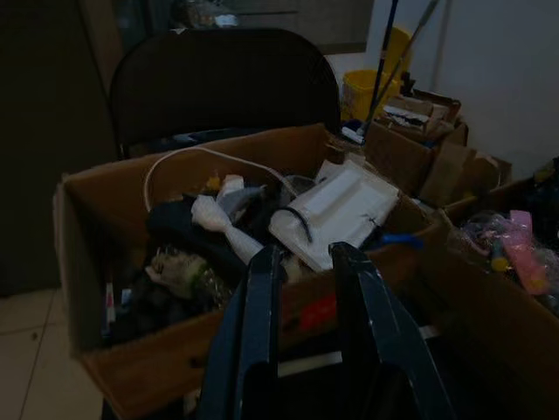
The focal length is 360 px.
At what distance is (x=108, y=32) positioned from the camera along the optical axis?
686 mm

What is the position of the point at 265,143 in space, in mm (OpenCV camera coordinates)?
(-32, -116, 621)

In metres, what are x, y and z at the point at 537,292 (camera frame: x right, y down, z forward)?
(0.477, 0.154, 0.672)

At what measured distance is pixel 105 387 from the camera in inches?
13.70

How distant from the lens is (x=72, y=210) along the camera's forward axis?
1.667 ft

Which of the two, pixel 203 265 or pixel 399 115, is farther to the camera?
pixel 399 115

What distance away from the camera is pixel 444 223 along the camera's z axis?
0.82 meters

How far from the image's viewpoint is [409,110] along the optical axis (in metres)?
1.20

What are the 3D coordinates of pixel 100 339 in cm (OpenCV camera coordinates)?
(-21.8, 15.4, 42.6)

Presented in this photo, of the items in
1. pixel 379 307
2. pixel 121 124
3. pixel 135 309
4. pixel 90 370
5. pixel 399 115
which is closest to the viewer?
pixel 379 307

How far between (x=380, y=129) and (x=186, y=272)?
99.1 cm

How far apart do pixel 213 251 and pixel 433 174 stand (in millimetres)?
918

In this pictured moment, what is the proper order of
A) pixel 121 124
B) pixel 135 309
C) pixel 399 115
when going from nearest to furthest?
pixel 135 309, pixel 121 124, pixel 399 115

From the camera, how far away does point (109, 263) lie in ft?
1.95

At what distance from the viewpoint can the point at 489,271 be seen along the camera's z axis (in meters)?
0.71

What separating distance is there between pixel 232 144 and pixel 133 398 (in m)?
0.38

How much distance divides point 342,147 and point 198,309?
0.35 metres

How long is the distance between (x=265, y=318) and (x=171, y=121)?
1.968 ft

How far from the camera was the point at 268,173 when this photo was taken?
646 mm

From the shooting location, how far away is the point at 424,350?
0.217 ft

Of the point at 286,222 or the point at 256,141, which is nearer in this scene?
the point at 286,222

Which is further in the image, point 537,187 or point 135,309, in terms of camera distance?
point 537,187

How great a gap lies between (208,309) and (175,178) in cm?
24.0
